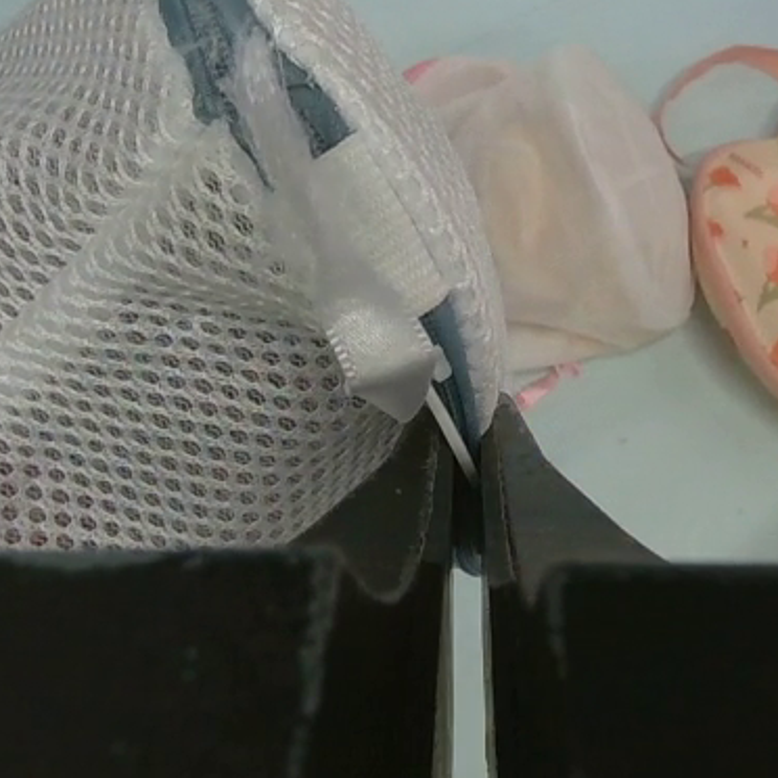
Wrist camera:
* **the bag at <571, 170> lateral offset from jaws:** Right 4 cm
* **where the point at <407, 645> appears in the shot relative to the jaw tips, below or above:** Below
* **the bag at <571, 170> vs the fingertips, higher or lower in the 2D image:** Higher
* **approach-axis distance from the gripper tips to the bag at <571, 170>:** 21 cm
